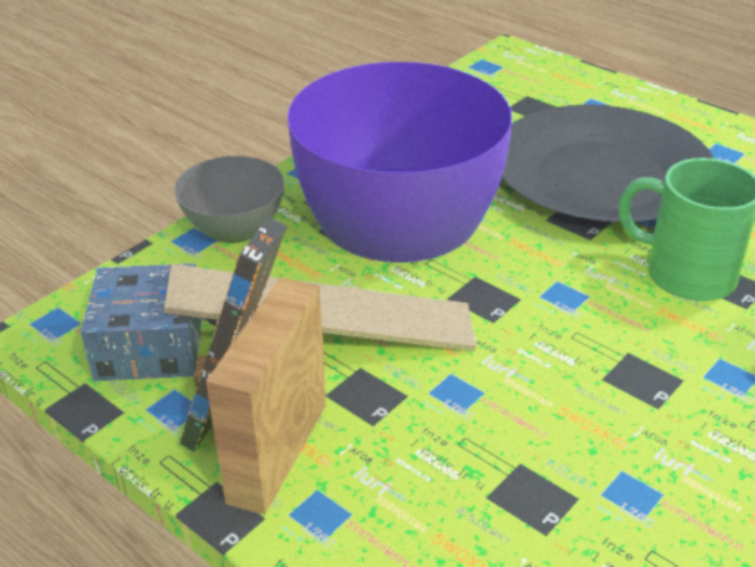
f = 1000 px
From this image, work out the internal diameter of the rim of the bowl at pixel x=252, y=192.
4.0 inches
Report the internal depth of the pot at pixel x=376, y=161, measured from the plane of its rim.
4.3 inches
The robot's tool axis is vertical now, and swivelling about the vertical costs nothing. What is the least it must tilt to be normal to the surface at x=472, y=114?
83°
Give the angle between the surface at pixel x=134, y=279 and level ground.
0°
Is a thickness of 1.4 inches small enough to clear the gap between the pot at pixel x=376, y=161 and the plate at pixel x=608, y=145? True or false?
False
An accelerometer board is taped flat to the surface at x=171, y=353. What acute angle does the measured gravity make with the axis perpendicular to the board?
90°
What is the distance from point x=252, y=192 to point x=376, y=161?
5.5 inches
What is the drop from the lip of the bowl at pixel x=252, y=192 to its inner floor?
1.8 inches
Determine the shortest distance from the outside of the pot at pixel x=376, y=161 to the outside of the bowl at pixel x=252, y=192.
0.5 inches
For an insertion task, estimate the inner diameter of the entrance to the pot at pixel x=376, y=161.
8.0 inches
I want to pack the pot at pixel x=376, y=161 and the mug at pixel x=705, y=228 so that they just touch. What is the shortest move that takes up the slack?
4.3 inches
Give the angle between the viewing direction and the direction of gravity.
51°
